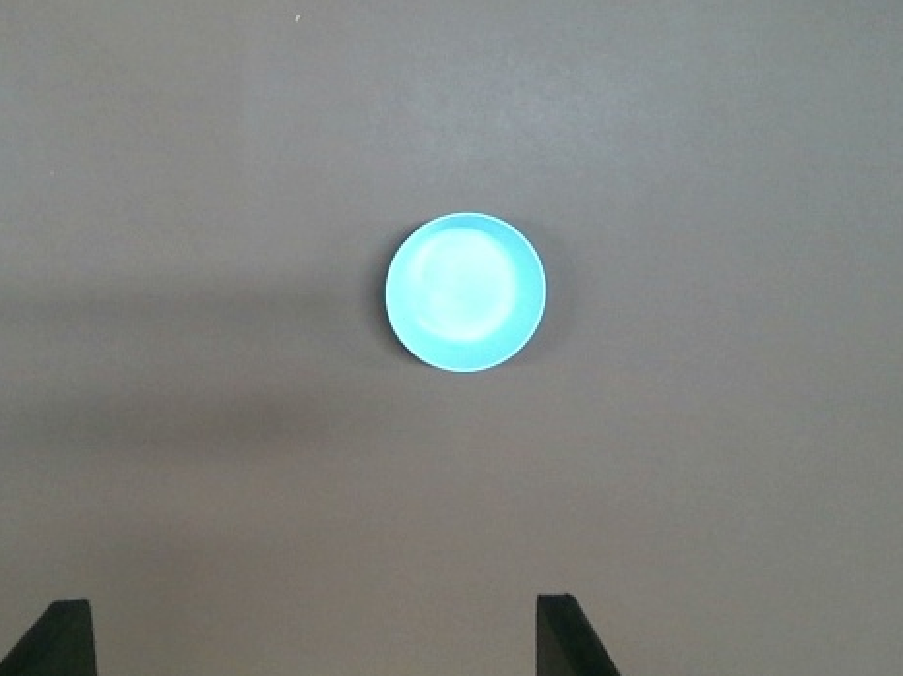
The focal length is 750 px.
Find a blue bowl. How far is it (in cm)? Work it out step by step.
Location: (466, 279)
Edge pixels: (386, 292), (545, 292)
Size in the image = 545 − 386 = 159 px
Actual size ≈ 12.3 cm
Depth = focal length × actual size / size in the image = 750 × 12.3 / 159 = 58.0 cm
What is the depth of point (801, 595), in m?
0.648
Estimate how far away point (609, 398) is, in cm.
62.1
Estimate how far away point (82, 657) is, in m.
0.146
